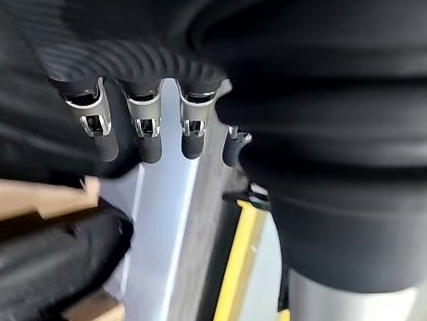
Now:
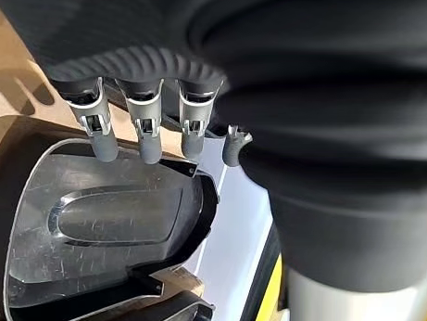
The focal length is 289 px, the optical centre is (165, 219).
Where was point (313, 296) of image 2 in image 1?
on the gripper
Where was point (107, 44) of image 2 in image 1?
on the gripper
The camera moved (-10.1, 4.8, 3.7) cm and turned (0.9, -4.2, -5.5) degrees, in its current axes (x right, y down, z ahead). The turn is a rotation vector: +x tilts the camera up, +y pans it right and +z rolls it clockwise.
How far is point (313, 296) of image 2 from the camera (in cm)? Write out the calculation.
Match in image 1: it moves with the camera, so can't triangulate
Depth by eye ≈ 6.4 cm
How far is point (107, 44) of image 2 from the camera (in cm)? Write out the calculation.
Match in image 1: it moves with the camera, so can't triangulate
Depth by eye ≈ 7.6 cm
